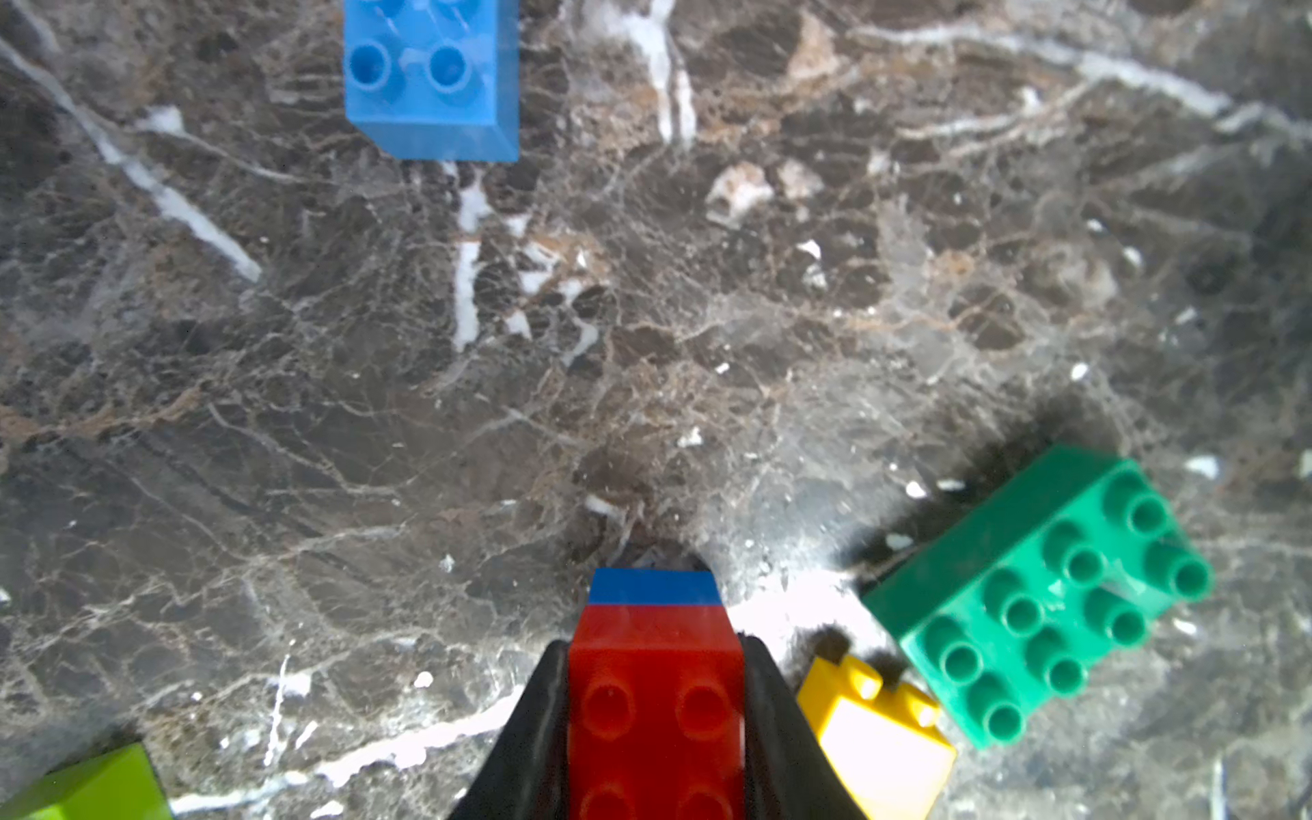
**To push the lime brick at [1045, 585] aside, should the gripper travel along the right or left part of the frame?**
right

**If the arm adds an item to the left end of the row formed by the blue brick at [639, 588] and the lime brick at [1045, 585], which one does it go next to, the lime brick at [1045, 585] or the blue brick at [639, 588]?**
the blue brick

